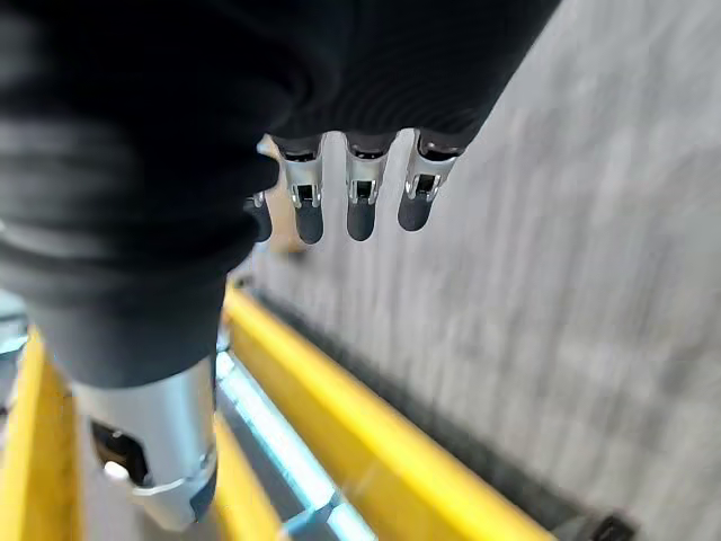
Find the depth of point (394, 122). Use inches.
approx. 3.4 in

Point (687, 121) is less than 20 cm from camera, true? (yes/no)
no

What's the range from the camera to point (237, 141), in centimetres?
approx. 6.0 cm

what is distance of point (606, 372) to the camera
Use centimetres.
approx. 52.5 cm

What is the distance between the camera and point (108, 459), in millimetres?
approx. 88 mm

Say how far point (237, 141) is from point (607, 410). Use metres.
approx. 0.664 m

